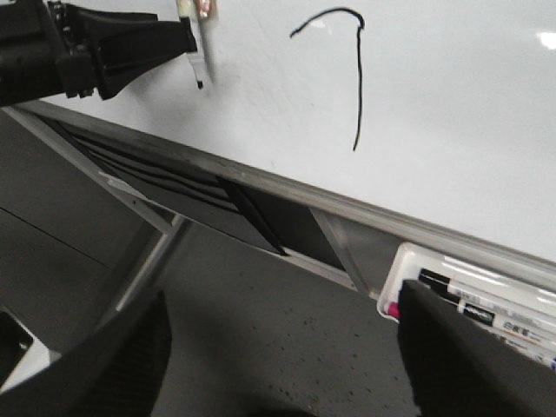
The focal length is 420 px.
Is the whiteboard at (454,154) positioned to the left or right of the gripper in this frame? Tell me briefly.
Pretty sure it's right.
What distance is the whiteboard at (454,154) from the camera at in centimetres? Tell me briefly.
Depth: 29.0 cm.
